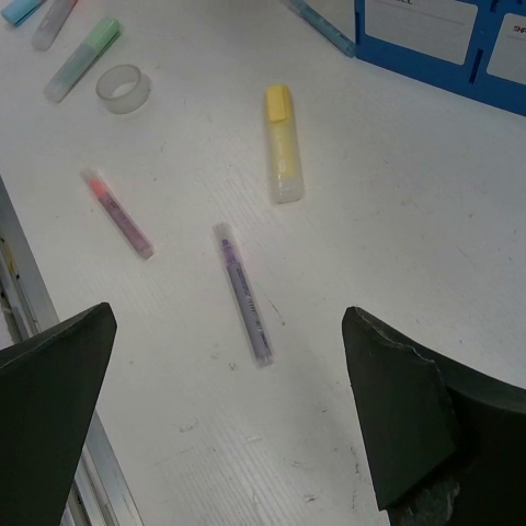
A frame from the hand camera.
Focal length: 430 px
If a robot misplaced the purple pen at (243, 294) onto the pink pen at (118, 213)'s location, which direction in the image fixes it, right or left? right
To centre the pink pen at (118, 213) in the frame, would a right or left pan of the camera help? left
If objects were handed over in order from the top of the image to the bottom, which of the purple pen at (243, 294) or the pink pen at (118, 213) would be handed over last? the purple pen
